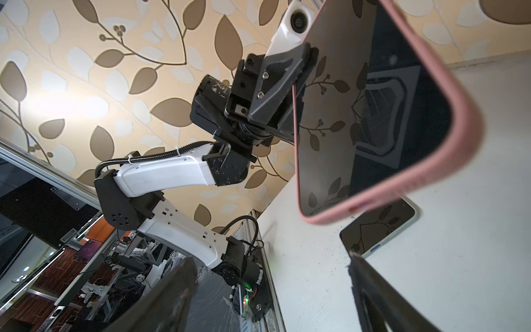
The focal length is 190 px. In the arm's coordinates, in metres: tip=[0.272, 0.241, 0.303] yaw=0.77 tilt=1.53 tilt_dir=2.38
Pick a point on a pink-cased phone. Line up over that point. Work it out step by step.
Pink-cased phone: at (469, 119)
Spot straight below the gripper: below the image
Gap right in the image: about 0.087 m
Gap up in the image: about -0.014 m (measured parallel to the ground, though from here the point appears above the landing spot)
Image right, in the arm's axes = (cos(yaw), sin(yaw)) = (cos(0.77), sin(0.77)) = (0.718, 0.696)
Image up, in the arm's axes = (-sin(yaw), cos(yaw)) = (-0.696, 0.718)
Move = gap right * image right + gap up * image up = 0.087 * (0.718, 0.696) + (-0.014) * (-0.696, 0.718) = (0.072, 0.050) m
Goal = tip + move = (0.272, 0.241) + (0.072, 0.050) = (0.344, 0.291) m
Length of the move = sqrt(0.072^2 + 0.050^2) = 0.088 m
Lined up before moving (within 0.02 m)? 0.088 >= 0.02, so no
